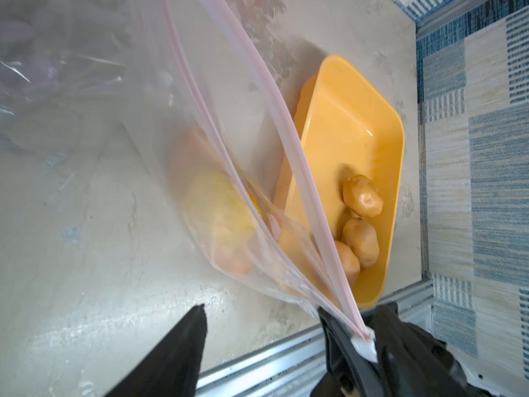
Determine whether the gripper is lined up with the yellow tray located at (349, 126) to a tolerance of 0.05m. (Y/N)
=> N
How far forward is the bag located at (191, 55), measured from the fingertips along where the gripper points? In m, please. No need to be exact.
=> Approx. 0.28m
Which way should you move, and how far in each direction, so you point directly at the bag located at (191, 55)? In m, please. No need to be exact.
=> 0.13m left and 0.11m up
